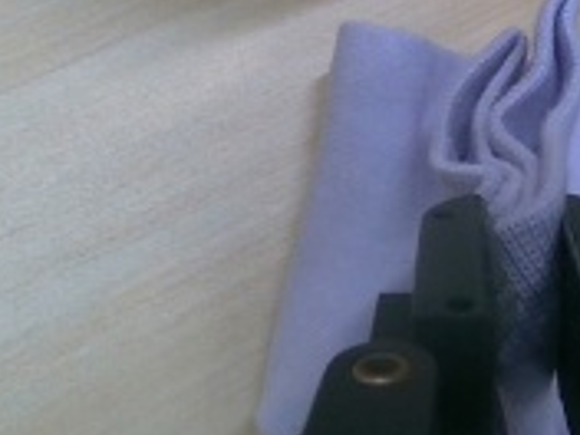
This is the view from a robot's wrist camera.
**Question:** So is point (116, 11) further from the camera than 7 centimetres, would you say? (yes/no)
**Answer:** Yes

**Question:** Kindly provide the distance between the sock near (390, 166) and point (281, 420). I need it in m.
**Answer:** About 0.059 metres

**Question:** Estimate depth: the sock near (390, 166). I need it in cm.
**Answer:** About 16.0 centimetres

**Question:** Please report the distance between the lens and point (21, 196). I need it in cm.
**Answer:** About 15.4 centimetres

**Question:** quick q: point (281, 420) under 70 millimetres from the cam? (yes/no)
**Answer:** No

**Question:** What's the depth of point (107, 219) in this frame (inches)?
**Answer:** About 6.1 inches

